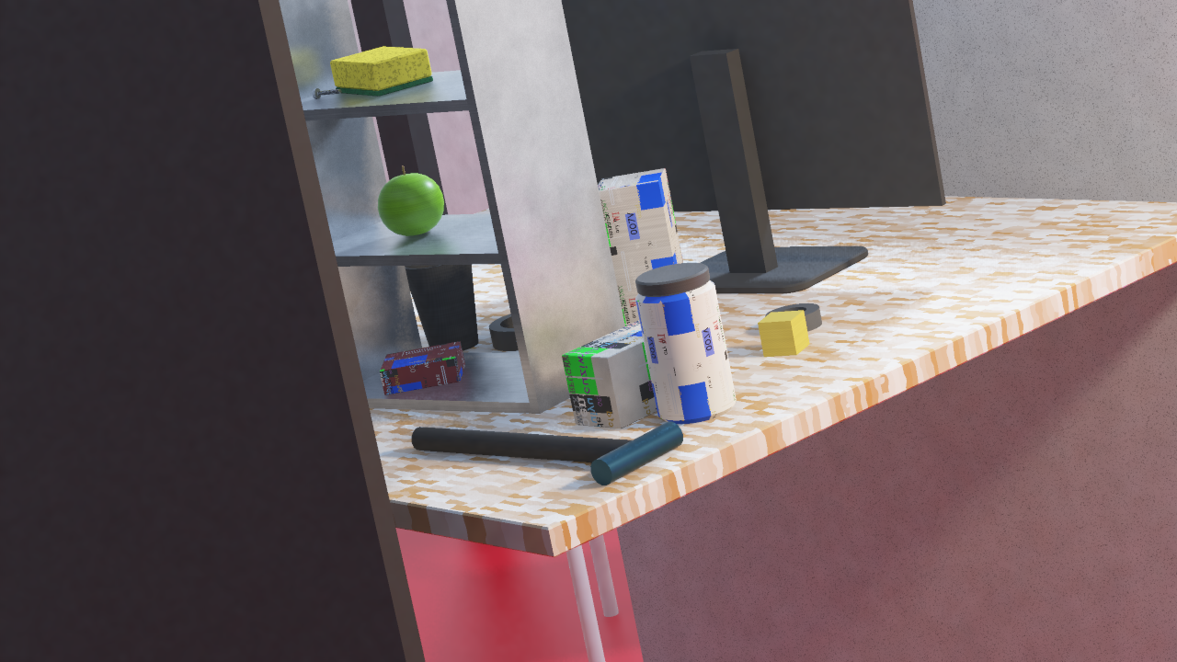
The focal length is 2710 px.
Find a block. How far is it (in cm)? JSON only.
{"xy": [783, 333], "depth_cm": 290.7}
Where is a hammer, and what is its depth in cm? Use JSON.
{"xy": [555, 447], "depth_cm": 268.0}
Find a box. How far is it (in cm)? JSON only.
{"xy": [611, 380], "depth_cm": 275.2}
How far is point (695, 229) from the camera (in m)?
3.616
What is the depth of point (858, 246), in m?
3.294
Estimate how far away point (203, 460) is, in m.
2.539
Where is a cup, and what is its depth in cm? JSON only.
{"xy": [445, 302], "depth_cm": 319.0}
